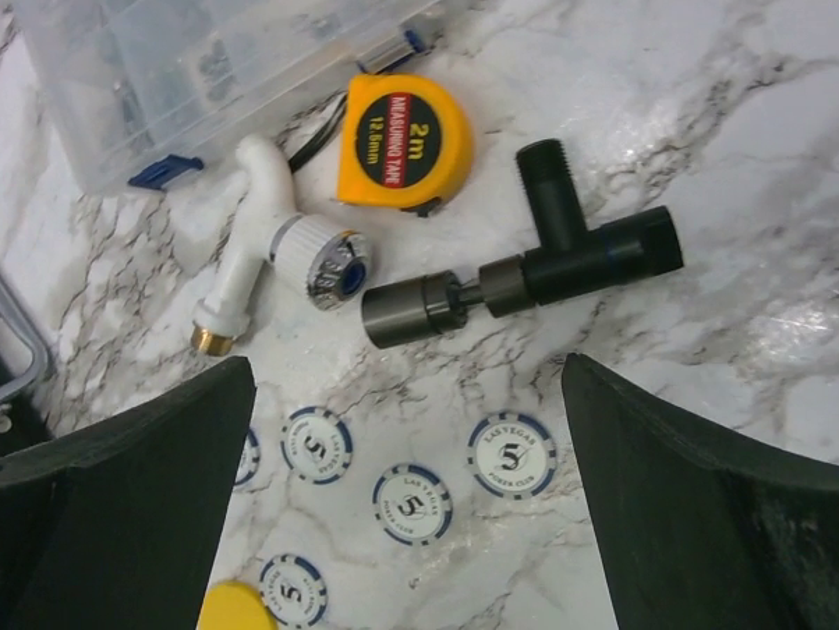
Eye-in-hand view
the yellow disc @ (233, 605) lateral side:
Left.
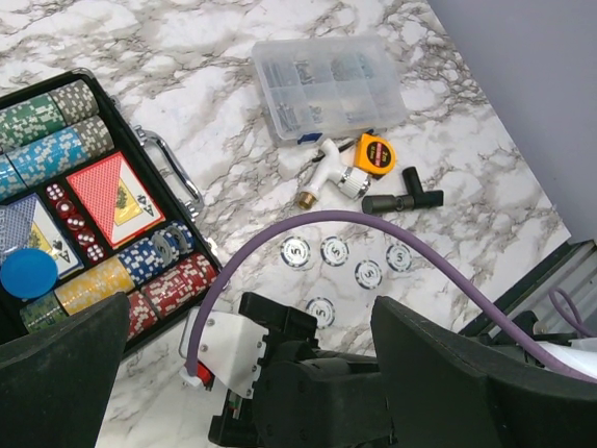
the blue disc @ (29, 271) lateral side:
Left.
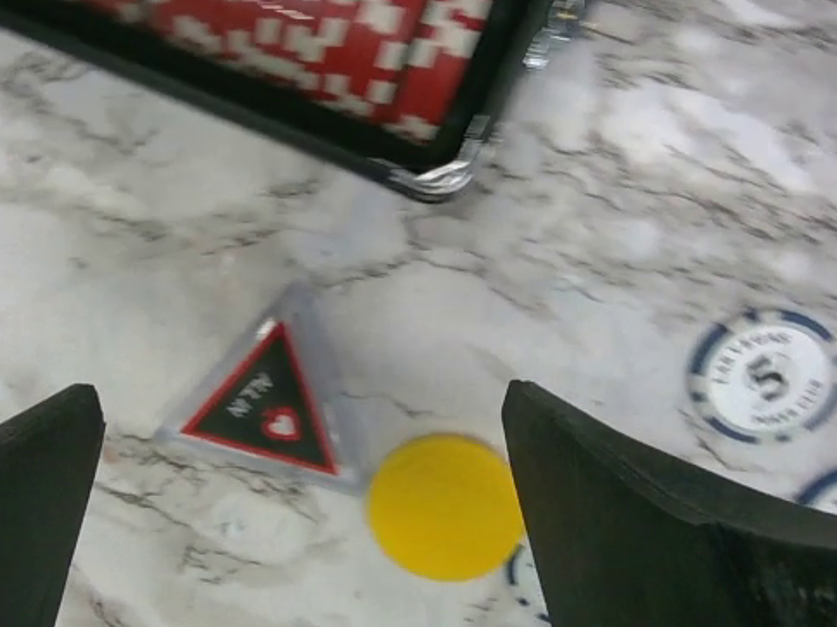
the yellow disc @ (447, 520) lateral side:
Right.
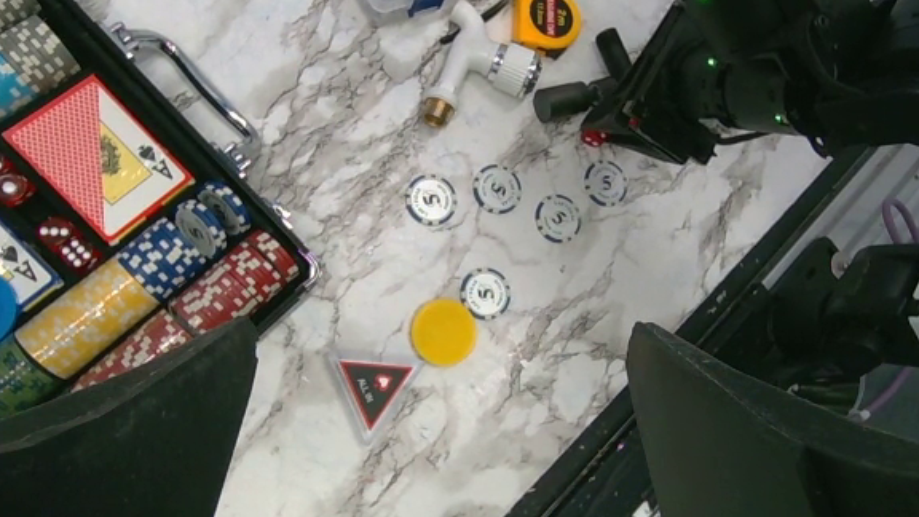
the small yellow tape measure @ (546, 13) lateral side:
Right.
